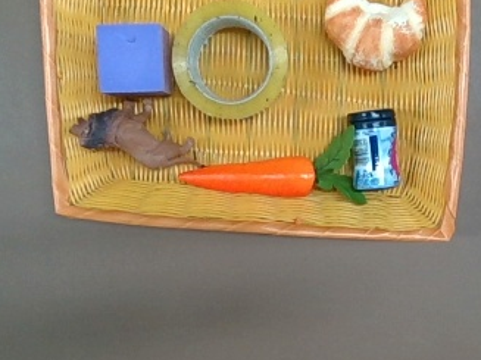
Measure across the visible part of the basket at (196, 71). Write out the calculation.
Real size ≈ 39.5 cm
Edges: (44, 62), (467, 87)
Size in pixels = √((467 - 44)² + (87 - 62)²) = 424 px
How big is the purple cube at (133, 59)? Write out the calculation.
Real size ≈ 6.6 cm
Edges: (133, 24), (133, 96)
Size in pixels = 96 - 24 = 72 px
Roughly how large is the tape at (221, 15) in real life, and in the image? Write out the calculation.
Real size ≈ 10.9 cm
Edges: (230, 0), (230, 118)
Size in pixels = 118 - 0 = 118 px
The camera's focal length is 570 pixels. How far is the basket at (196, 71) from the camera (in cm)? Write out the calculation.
Depth = focal length × real size / size in pixels = 570 × 39.5 / 424 = 53.1 cm
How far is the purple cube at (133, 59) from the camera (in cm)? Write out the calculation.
Depth = focal length × real size / size in pixels = 570 × 6.6 / 72 = 52.2 cm
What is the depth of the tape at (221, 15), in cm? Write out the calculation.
Depth = focal length × real size / size in pixels = 570 × 10.9 / 118 = 52.7 cm
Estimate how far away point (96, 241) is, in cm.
62.1
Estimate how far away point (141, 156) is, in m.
0.563
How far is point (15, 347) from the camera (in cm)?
63.9
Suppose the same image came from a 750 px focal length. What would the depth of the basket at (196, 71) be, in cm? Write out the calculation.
Depth = focal length × real size / size in pixels = 750 × 39.5 / 424 = 69.9 cm
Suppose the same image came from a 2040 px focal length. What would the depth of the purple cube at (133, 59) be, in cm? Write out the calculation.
Depth = focal length × real size / size in pixels = 2040 × 6.6 / 72 = 187.0 cm
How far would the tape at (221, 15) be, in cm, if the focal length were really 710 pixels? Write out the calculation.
Depth = focal length × real size / size in pixels = 710 × 10.9 / 118 = 65.6 cm
